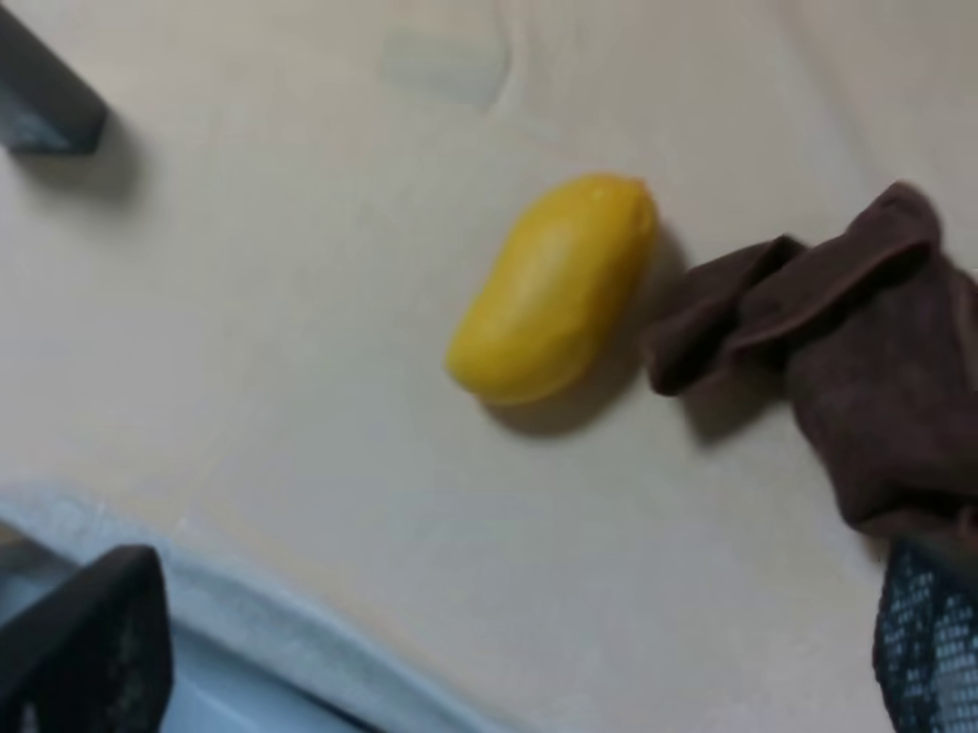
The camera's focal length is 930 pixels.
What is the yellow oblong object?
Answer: It looks like a mango.
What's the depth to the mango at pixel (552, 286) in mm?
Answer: 393 millimetres
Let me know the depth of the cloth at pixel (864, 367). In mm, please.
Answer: 360 millimetres
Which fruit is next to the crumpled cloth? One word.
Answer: Mango
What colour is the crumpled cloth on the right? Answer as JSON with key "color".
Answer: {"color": "dark brown"}
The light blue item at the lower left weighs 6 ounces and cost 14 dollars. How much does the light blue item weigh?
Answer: 6 ounces
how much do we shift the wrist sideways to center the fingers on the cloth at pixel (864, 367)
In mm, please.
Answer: 147 millimetres to the right
